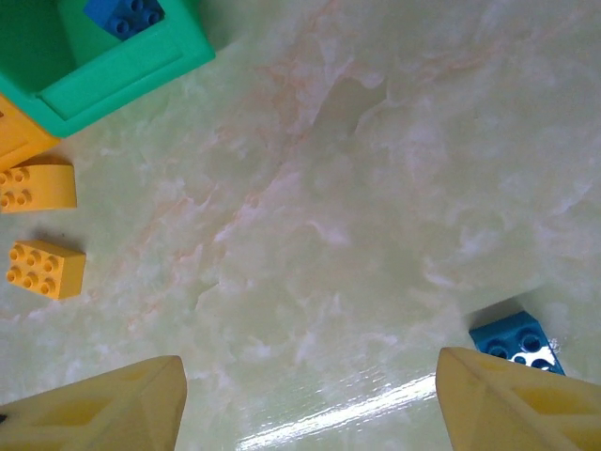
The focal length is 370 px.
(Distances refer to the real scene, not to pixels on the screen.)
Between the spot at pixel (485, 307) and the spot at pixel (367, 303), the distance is 6 cm.
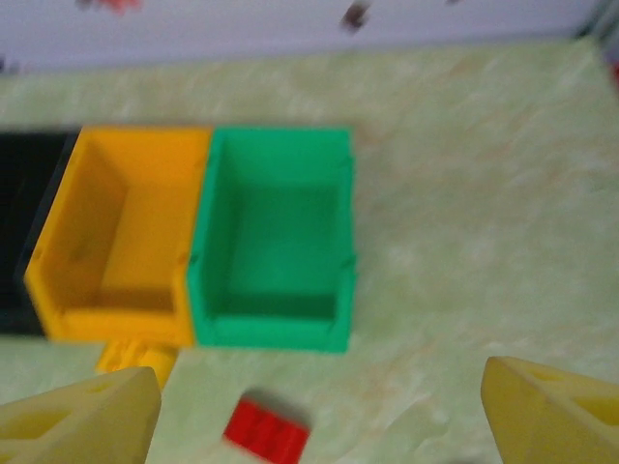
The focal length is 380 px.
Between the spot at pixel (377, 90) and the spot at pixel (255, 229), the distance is 23 cm.
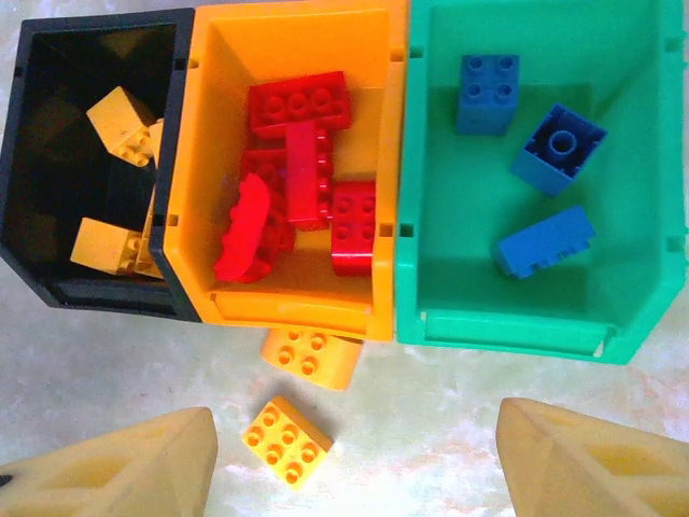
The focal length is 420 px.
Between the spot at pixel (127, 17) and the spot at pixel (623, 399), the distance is 37 cm.
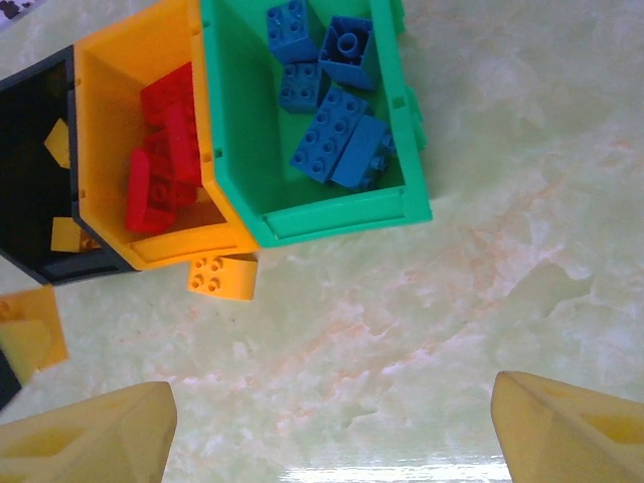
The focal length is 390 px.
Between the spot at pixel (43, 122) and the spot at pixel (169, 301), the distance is 22 cm.
